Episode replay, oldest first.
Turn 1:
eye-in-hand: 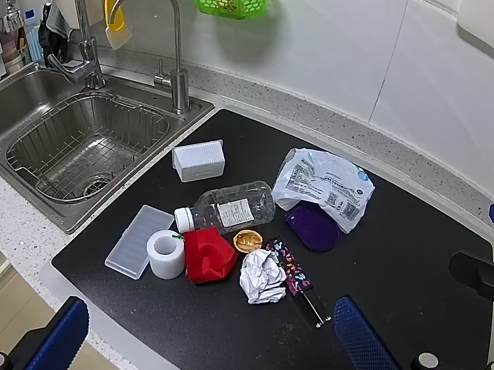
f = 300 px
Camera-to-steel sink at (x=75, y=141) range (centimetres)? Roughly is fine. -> Approx. 69 cm.
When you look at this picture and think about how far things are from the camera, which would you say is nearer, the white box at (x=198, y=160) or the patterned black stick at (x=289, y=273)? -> The patterned black stick.
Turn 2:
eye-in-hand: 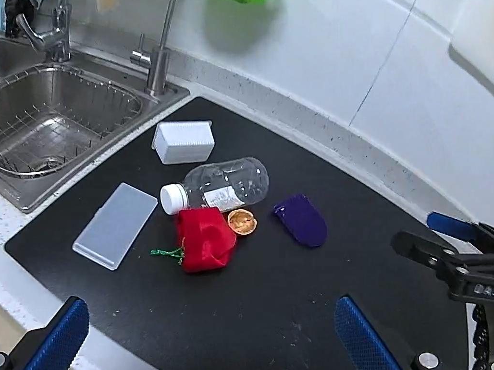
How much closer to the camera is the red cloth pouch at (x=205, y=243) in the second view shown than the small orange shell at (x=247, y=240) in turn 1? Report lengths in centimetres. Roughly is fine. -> 11 cm.
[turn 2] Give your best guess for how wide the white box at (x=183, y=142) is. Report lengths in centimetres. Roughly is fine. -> Approx. 6 cm.
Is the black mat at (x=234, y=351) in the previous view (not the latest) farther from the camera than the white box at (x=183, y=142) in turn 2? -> No.
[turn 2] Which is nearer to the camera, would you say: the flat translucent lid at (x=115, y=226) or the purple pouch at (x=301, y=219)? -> The flat translucent lid.
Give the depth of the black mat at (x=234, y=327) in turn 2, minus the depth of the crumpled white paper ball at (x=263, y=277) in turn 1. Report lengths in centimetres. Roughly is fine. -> -5 cm.
